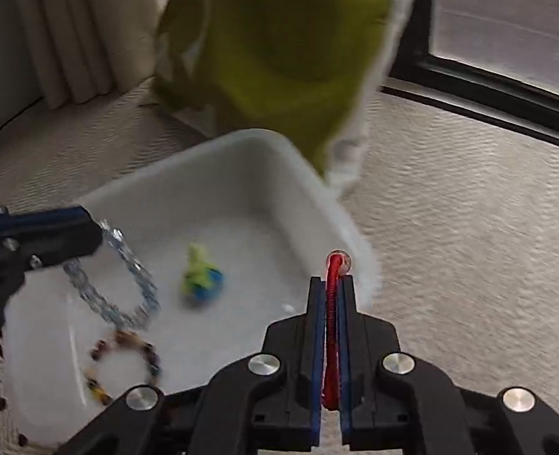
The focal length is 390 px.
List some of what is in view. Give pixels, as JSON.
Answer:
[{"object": "red cord bracelet", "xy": [333, 331]}, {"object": "multicoloured bead bracelet", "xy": [123, 365]}]

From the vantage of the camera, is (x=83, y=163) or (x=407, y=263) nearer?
(x=407, y=263)

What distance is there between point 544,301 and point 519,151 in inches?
7.62

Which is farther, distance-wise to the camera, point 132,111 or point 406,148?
point 132,111

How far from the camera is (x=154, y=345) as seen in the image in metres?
0.299

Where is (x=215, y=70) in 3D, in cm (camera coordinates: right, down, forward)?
(-6.6, -15.3, 35.8)

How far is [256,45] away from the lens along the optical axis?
0.346 metres

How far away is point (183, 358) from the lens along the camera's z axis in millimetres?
290

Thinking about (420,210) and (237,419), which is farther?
(420,210)

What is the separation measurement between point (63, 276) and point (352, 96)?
1.074 ft

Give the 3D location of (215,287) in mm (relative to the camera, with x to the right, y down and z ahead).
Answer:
(-54, 51, 323)

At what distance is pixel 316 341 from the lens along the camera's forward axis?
3.69 inches

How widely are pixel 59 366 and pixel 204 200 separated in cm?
21.1

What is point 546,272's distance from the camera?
278 mm

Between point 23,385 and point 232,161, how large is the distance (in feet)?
0.871

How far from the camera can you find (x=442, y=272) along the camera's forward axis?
0.301 meters

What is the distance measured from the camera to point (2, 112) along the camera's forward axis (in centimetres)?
62.6

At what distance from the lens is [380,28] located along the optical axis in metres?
0.303
